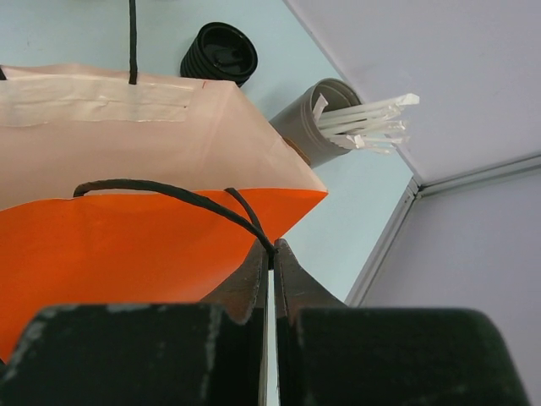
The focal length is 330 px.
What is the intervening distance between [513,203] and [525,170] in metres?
0.093

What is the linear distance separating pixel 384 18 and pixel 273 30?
0.207 meters

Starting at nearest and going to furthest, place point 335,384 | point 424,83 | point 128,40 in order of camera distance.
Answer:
point 335,384, point 128,40, point 424,83

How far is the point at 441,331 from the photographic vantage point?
0.033m

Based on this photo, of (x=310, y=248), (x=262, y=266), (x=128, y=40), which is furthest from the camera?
(x=310, y=248)

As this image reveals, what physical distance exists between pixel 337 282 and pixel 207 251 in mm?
414

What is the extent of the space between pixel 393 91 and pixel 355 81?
85 mm

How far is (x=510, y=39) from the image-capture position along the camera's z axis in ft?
1.726

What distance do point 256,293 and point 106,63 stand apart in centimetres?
48.2

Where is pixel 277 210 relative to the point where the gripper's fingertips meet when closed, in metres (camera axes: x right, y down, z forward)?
(0.004, -0.013, 0.077)

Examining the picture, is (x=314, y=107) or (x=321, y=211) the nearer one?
(x=314, y=107)

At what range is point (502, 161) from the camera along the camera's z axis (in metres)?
0.670

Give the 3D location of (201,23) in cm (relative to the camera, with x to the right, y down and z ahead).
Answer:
(-12.1, -30.2, 54.4)

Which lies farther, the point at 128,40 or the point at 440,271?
the point at 440,271

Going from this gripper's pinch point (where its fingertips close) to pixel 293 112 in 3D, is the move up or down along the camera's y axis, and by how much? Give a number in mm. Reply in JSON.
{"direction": "up", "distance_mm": 145}

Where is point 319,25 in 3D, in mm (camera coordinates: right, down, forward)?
(94, -374, 685)

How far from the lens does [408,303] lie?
1.904 feet

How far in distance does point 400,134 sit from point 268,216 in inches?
12.44

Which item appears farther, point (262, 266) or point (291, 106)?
point (291, 106)

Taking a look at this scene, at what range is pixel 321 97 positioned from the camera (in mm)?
469

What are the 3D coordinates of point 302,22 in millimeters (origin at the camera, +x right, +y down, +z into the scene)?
(57, -375, 674)

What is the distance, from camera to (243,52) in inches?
18.88

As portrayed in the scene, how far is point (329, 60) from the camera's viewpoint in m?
0.692

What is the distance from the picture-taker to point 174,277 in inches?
8.75

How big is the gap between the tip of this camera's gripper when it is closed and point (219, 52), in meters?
0.402

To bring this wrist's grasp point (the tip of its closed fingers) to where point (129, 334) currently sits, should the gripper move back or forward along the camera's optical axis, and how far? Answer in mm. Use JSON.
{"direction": "back", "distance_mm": 117}

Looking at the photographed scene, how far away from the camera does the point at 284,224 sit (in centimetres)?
23.9
